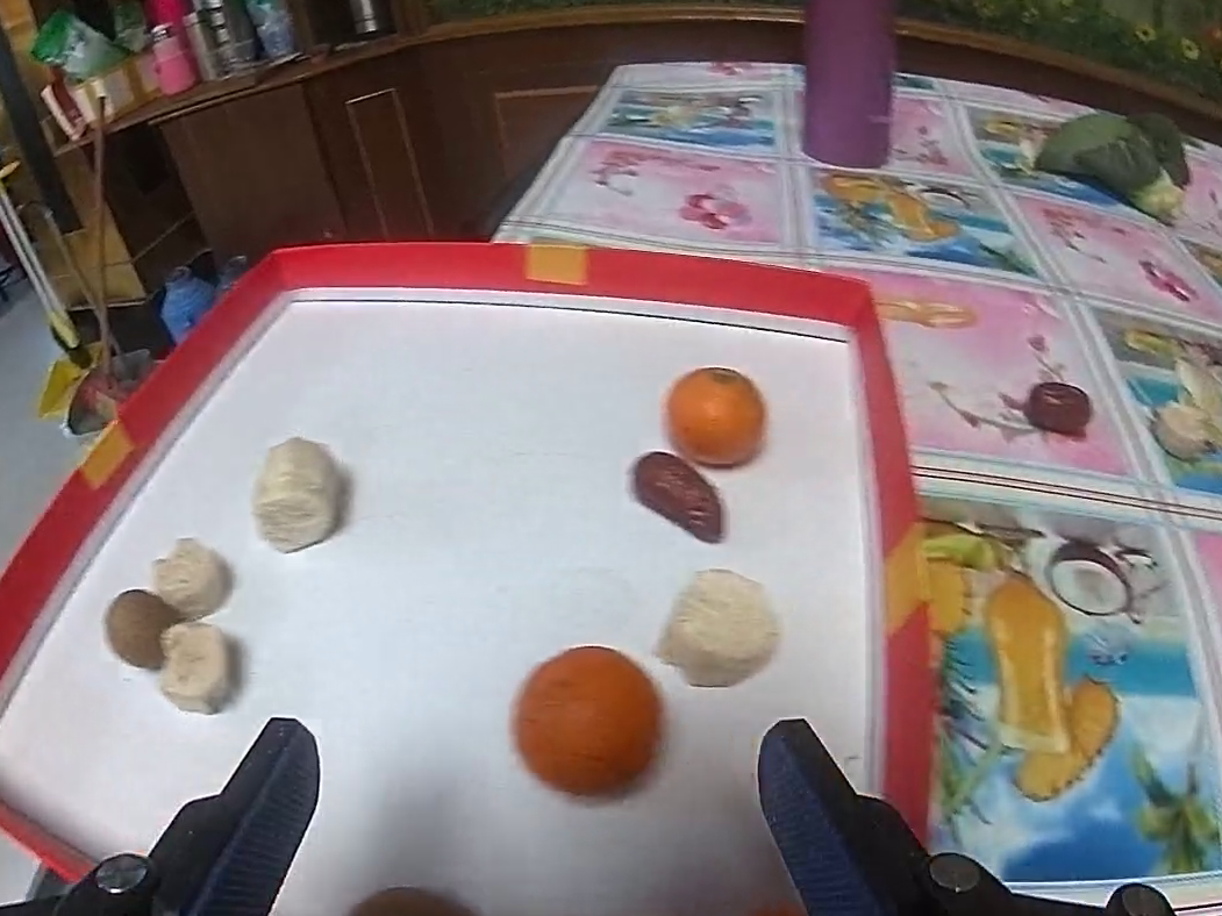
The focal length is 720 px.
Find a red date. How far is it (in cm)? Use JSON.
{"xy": [678, 498], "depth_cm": 20.1}
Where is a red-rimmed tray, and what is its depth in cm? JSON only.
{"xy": [879, 402], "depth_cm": 21.6}
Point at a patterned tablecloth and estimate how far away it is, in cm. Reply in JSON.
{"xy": [1117, 763], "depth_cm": 14.2}
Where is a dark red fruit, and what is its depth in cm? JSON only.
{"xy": [1059, 408], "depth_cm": 21.5}
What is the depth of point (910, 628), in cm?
15.6
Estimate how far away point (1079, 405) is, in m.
0.213
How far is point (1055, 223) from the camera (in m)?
0.336
